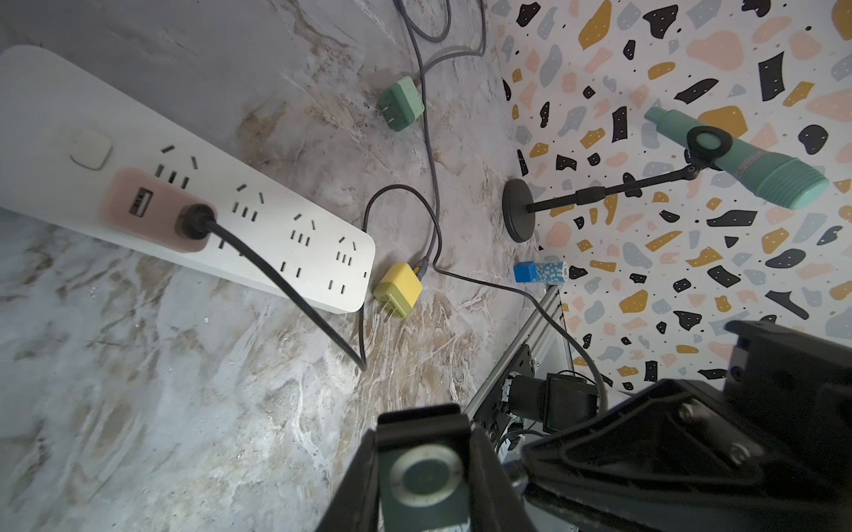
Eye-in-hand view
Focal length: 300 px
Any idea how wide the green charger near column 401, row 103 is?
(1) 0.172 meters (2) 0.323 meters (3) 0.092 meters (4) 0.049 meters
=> 4
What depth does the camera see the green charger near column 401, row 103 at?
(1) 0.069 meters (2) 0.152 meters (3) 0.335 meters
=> 3
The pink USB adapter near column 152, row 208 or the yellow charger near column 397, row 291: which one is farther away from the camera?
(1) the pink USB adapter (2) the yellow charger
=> 2
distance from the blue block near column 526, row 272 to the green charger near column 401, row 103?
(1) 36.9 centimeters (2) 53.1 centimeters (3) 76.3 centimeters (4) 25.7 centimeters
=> 1
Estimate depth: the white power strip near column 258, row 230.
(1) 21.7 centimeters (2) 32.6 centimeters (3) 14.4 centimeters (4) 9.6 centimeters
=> 1
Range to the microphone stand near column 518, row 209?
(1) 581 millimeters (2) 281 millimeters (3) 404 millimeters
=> 1
